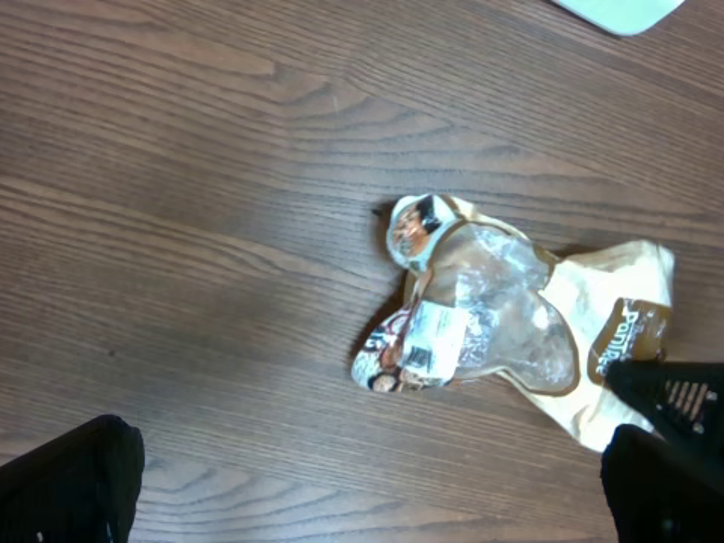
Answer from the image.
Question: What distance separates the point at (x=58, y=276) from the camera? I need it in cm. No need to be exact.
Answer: I'd estimate 32 cm.

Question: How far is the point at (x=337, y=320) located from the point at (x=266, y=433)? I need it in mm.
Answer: Roughly 96 mm in a straight line.

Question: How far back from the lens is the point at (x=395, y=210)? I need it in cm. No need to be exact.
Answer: Its depth is about 34 cm.

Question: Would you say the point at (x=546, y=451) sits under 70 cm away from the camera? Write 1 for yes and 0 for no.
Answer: 1

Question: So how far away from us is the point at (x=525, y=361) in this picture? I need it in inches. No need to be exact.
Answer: Looks like 13 in.

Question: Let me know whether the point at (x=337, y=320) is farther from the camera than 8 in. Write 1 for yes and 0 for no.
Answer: 1

